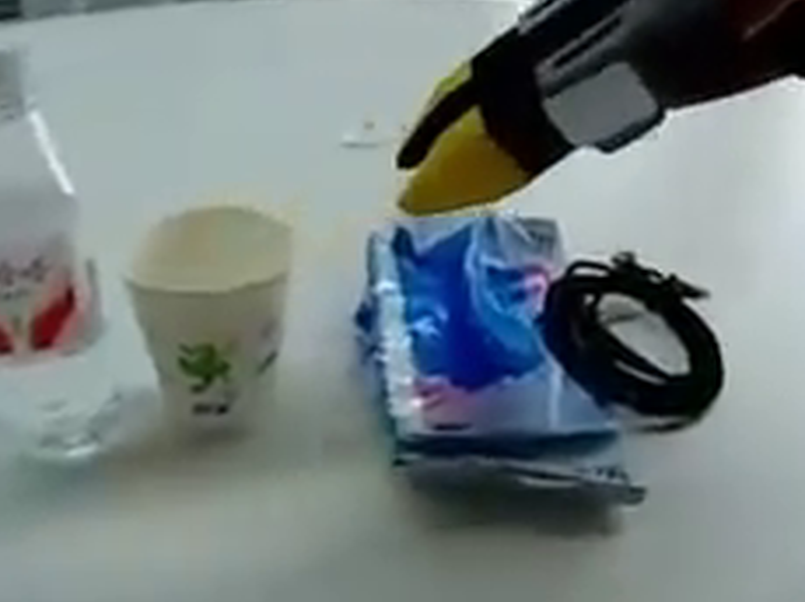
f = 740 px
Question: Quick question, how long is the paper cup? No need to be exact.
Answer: 9 cm

